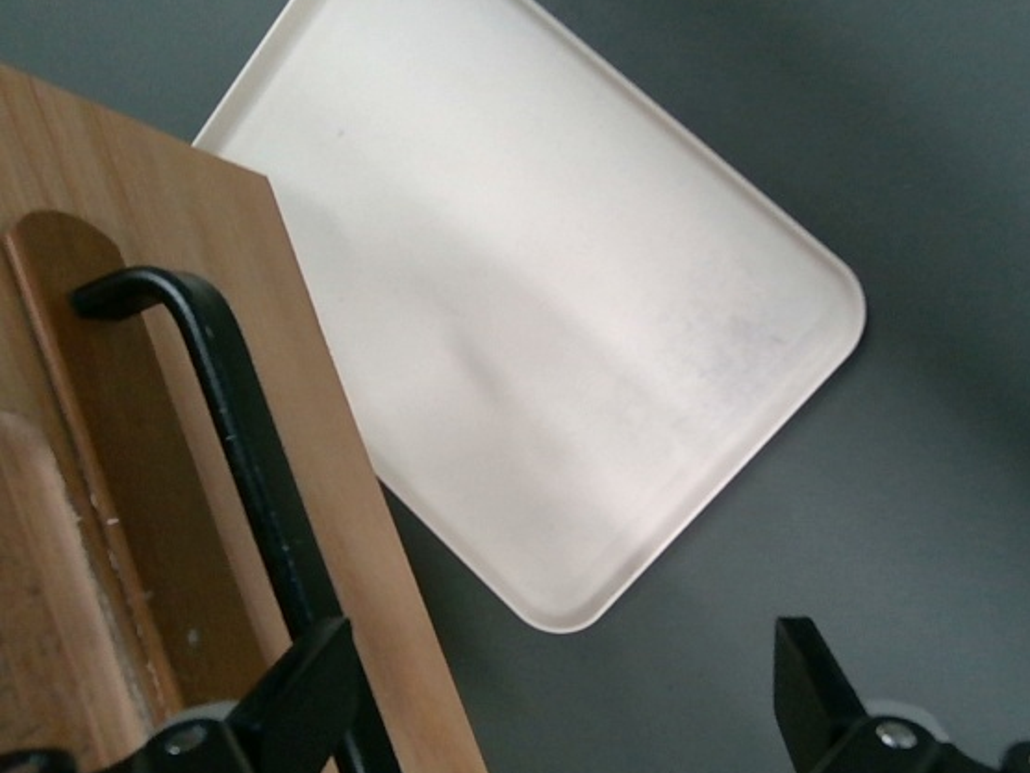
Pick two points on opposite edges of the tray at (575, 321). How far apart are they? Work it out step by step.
True size: about 38.5 cm
Opposite edges: (263, 42), (725, 482)
Apparent size = sqrt((725 - 263)^2 + (482 - 42)^2) = 638 px
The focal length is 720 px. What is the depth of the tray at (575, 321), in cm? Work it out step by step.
Distance = focal length * true size / apparent size = 720 * 38.5 / 638 = 43.4 cm
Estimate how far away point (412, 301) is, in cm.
43.0
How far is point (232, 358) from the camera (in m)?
0.19
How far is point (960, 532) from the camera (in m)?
0.38
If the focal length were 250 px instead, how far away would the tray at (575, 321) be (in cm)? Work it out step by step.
Distance = focal length * true size / apparent size = 250 * 38.5 / 638 = 15.1 cm
